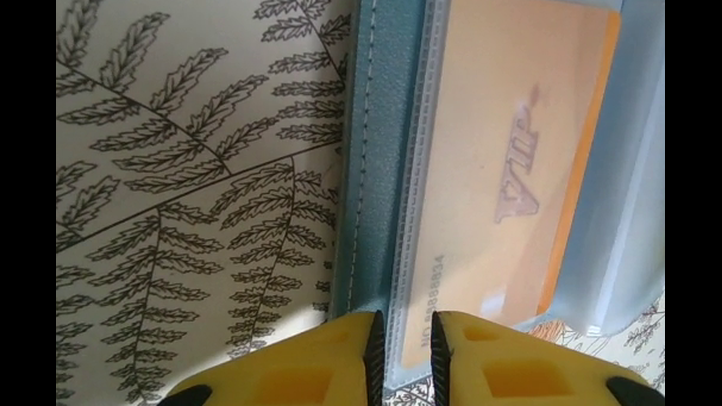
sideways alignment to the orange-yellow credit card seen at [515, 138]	right 0.025 metres
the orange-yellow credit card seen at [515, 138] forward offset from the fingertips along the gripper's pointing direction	0.029 metres
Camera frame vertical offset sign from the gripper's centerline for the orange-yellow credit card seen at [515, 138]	up
